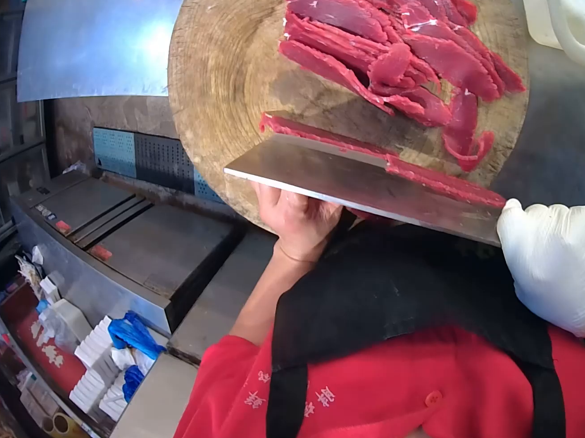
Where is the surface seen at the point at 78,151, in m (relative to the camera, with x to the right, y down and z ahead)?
(-1.680, -0.465, 1.599)

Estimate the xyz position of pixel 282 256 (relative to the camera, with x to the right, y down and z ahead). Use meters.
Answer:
(-0.012, 0.042, 0.302)

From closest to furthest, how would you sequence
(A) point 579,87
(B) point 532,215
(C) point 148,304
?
(B) point 532,215, (A) point 579,87, (C) point 148,304

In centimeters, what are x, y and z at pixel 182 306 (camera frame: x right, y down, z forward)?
(-36.6, 28.8, 82.0)

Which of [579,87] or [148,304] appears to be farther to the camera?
[148,304]

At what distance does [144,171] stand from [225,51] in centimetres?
155.7

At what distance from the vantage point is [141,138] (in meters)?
1.428

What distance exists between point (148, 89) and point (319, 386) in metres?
0.501

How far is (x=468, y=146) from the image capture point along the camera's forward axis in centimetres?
22.6

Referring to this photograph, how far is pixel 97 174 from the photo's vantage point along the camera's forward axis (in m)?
1.641

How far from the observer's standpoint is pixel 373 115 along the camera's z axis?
0.813ft

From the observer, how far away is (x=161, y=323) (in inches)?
31.43

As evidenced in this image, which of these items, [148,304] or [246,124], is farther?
[148,304]

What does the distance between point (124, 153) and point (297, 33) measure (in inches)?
67.44

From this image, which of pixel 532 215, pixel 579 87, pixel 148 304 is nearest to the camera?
pixel 532 215

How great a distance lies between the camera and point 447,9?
0.524ft

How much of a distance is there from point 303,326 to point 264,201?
114 mm

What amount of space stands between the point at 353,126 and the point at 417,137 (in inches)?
2.60

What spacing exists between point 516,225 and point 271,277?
248 mm

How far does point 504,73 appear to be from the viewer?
17.5 cm

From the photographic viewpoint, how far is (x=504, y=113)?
0.198m

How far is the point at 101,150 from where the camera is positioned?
1.546 meters
